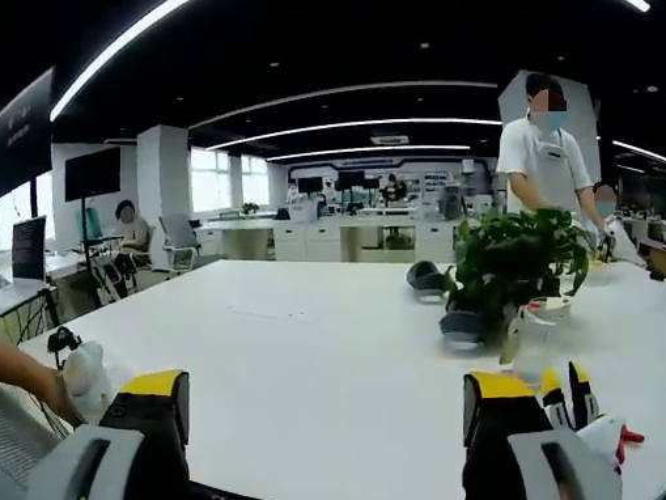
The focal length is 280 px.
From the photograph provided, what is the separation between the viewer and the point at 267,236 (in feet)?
13.391

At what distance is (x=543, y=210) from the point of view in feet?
1.528

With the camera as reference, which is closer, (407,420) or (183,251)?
(407,420)

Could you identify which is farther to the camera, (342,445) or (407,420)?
(407,420)

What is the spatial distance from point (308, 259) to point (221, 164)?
3763 mm

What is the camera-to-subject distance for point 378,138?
5.011 metres

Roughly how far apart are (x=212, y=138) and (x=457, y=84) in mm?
4468

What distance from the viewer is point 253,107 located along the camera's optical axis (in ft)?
11.768

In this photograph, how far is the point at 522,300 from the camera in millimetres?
450

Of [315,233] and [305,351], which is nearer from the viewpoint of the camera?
[305,351]

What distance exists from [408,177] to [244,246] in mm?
3511

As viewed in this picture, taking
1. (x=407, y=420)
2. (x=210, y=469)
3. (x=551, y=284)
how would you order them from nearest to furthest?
(x=210, y=469)
(x=407, y=420)
(x=551, y=284)

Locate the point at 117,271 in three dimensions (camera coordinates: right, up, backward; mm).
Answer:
(-2171, -215, -2162)

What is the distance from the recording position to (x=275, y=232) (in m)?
3.057

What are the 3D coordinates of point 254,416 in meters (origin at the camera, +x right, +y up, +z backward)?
(-0.117, -0.251, -0.349)

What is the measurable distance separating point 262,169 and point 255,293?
17.345ft

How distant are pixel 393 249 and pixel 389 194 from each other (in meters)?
1.131

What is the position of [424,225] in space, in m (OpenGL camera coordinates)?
(0.901, 0.239, -2.619)

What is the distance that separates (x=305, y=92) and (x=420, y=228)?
7.704ft

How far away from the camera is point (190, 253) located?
8.029 ft

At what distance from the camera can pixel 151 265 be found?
289.1 cm

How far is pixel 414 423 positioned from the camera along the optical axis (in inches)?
12.78

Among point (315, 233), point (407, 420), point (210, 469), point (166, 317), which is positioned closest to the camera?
point (210, 469)
